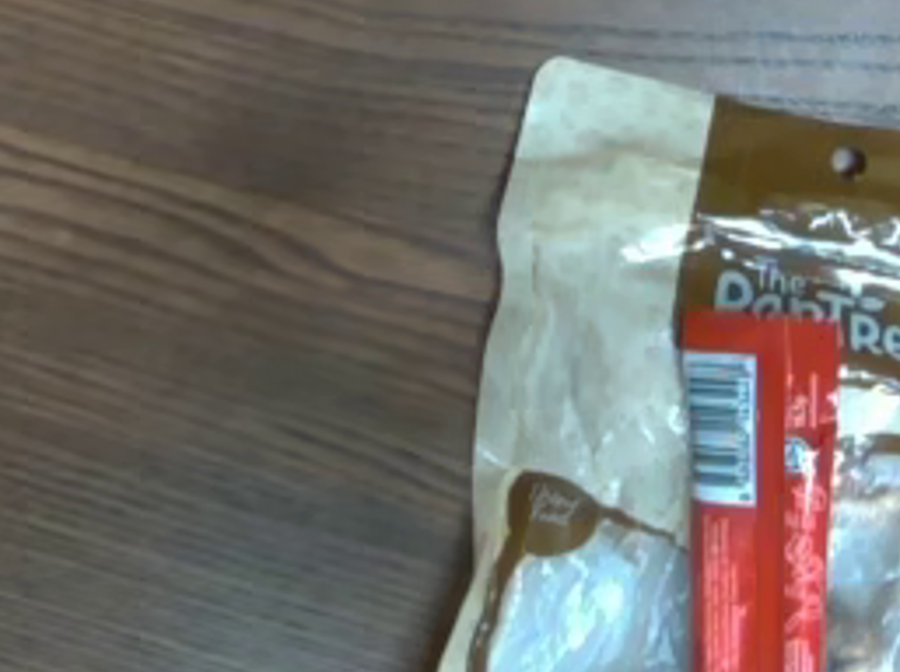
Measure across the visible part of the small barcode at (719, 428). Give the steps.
Physical span ≈ 3.2 cm
Edge pixels: (719, 355), (719, 502)
Apparent span = 502 - 355 = 147 px
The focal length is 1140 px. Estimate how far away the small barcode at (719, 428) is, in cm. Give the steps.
Distance = focal length × physical span / apparent span = 1140 × 3.2 / 147 = 24.8 cm
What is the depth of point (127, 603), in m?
0.297
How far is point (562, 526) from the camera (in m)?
0.275
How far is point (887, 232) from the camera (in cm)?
26.2
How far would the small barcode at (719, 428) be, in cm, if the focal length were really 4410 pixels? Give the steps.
Distance = focal length × physical span / apparent span = 4410 × 3.2 / 147 = 96.0 cm
